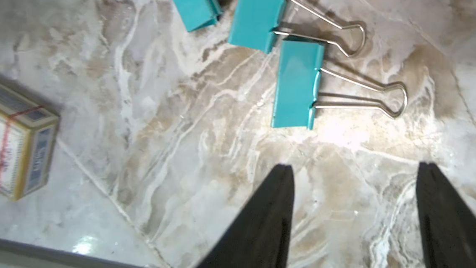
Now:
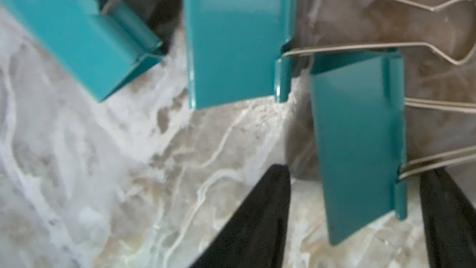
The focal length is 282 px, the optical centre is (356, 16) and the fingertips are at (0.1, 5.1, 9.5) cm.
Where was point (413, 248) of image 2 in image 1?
[316, 159]
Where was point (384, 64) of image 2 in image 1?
[316, 47]
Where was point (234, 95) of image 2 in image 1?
[246, 46]
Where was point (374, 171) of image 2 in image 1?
[301, 99]
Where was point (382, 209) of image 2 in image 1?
[301, 123]
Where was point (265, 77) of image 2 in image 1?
[262, 40]
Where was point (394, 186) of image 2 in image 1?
[309, 110]
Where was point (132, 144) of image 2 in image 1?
[185, 65]
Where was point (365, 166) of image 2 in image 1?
[297, 93]
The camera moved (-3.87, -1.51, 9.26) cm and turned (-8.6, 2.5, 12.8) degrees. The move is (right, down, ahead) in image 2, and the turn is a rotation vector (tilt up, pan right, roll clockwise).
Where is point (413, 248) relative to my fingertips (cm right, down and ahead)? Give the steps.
Same point in image 1: (316, 159)
Lens distortion: small
With the camera's turn undone = (316, 159) rotated by (8.6, -2.5, -12.8) degrees = (333, 116)
Disparity in y = 116 - 248 = -132 px
Pixels from centre = 116 - 16 = 100 px
Depth = (focal length × move down - pixels from centre × move ahead) / disparity = (282 × (-1.51) - 100 × 9.26) / (-132) = (-425.82 - 926) / (-132) = -1351.82 / (-132) = 10.2 cm
Right of the camera ≈ 2.1 cm
Down from the camera ≈ 7.8 cm
From the fingertips = (right, down, depth) - fingertips = (2.1, 7.8, 10.2) - (0.1, 5.1, 9.5) = (2.0, 2.7, 0.7) cm
Would the fingertips close on that exact spot? no
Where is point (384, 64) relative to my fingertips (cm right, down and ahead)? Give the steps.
Same point in image 1: (316, 47)
Lens distortion: small
With the camera's turn undone = (316, 47) rotated by (8.6, -2.5, -12.8) degrees = (307, 14)
Disparity in x = 307 - 384 = -77 px
Pixels from centre = 307 - 356 = -49 px
Depth = (focal length × move right - pixels from centre × move ahead) / disparity = (282 × (-3.87) - (-49) × 9.26) / (-77) = (-1091.34 - (-453.74)) / (-77) = -637.6 / (-77) = 8.3 cm
Right of the camera = (x - centre x) × depth / focal length = (384 - 356) × 8.3 / 282 = 0.8 cm
Down from the camera = (y - centre y) × depth / focal length = (64 - 16) × 8.3 / 282 = 1.4 cm
From the fingertips = (right, down, depth) - fingertips = (0.8, 1.4, 8.3) - (0.1, 5.1, 9.5) = (0.7, -3.7, -1.2) cm
Would the fingertips close on that exact spot? no
